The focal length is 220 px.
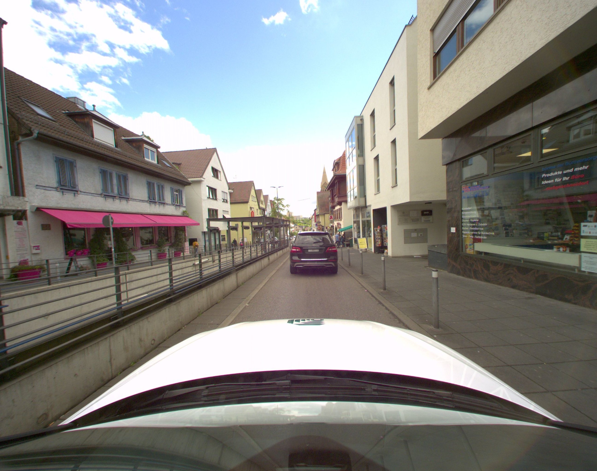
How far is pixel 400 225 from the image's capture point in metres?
12.6

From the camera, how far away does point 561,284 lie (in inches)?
162

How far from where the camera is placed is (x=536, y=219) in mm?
6520

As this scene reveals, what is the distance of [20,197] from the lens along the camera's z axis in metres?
9.87

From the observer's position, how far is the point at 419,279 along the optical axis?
22.1 ft

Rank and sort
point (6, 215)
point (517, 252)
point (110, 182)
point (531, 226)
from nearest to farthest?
1. point (517, 252)
2. point (531, 226)
3. point (6, 215)
4. point (110, 182)

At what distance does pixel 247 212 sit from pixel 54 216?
34.6 metres

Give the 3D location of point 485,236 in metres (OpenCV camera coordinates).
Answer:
(5.27, 0.08, 6.45)

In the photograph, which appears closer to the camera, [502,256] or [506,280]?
[506,280]

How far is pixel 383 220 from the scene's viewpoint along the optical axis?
15.8m

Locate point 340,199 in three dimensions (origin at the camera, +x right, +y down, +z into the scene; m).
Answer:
(4.83, -4.32, 28.47)

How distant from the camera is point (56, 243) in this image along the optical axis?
11.0 m

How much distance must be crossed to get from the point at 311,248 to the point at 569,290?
243 inches

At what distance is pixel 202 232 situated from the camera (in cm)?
2552

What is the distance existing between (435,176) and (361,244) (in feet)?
27.2

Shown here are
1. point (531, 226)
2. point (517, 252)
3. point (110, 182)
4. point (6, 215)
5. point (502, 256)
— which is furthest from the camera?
point (110, 182)

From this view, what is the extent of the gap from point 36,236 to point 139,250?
605cm

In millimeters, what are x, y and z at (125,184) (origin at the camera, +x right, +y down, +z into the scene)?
(-12017, -3315, 15189)

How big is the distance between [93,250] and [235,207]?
110 ft

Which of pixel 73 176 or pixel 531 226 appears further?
pixel 73 176

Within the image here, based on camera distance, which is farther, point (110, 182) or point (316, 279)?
point (110, 182)

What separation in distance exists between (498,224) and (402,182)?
5009 mm

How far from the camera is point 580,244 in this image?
3853 millimetres
